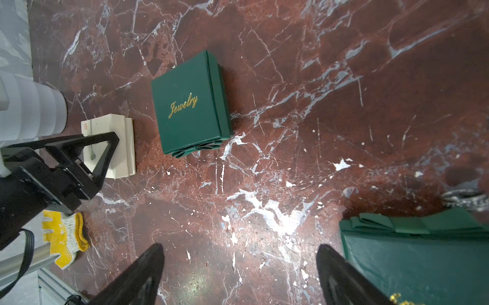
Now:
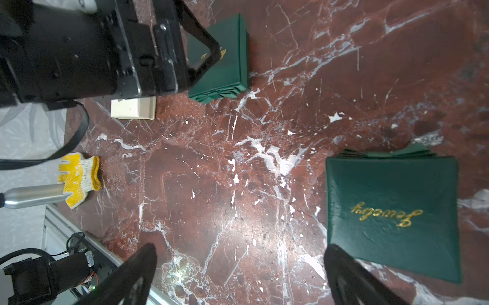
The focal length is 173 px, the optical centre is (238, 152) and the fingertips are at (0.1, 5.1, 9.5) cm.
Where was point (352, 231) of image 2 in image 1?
out of view
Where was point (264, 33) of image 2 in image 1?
[241, 66]
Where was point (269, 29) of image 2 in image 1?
[246, 61]
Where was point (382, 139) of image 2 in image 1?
[405, 191]
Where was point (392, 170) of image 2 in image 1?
[433, 254]
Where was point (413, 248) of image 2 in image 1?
out of view
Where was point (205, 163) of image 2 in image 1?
[196, 220]
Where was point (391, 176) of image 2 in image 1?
[433, 262]
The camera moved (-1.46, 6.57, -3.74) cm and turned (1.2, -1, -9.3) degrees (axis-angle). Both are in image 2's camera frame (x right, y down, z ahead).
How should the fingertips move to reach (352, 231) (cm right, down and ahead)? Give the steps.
In image 1: out of view, so can't triangulate
Depth by eye ≈ 15.1 cm
Right of the camera ≈ 10.1 cm
Down from the camera ≈ 6.5 cm
Offset = (right, down, depth) − fingertips = (10.1, 6.5, 15.1) − (0.1, 5.1, 9.5) = (10.0, 1.4, 5.6) cm
Between the fingers? no
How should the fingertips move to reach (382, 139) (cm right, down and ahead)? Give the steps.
In image 1: (405, 191)
Lens distortion: small
Without the rotation = (405, 191) rotated by (-1.2, 1, 9.3) degrees = (403, 223)
Disparity in y = 223 − 139 = 84 px
Pixels from centre = 223 − 152 = 71 px
Depth = (focal length × move down − pixels from centre × move ahead) / disparity = (173 × 6.57 − 71 × (-3.74)) / 84 = (1136.61 − (-265.54)) / 84 = 1402.15 / 84 = 16.7 cm
Right of the camera = (x − centre x) × depth / focal length = (382 − 238) × 16.7 / 173 = 13.9 cm
Down from the camera = (y − centre y) × depth / focal length = (139 − 152) × 16.7 / 173 = -1.3 cm
Offset = (right, down, depth) − fingertips = (13.9, -1.3, 16.7) − (0.1, 5.1, 9.5) = (13.8, -6.4, 7.2) cm
Between the fingers? no
